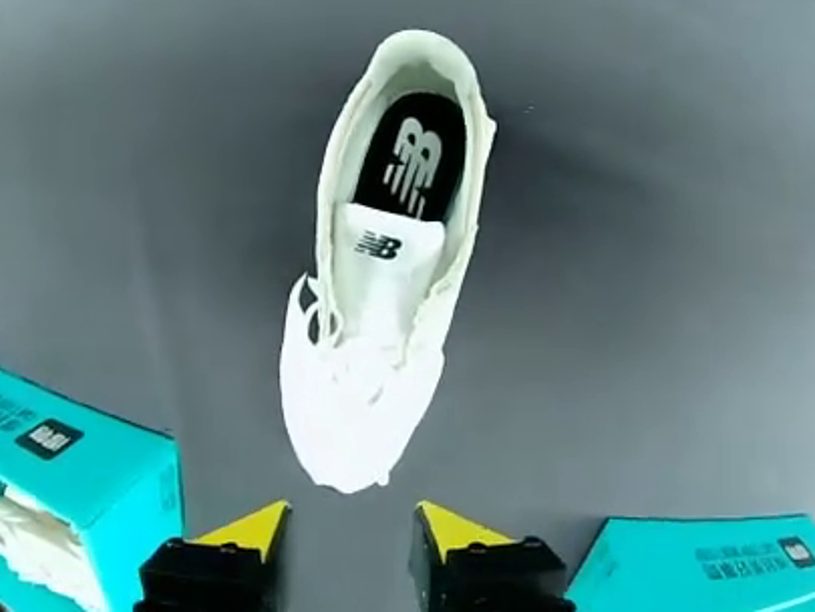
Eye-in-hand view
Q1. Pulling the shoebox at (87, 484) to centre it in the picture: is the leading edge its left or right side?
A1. right

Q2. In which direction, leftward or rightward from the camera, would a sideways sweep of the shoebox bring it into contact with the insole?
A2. rightward

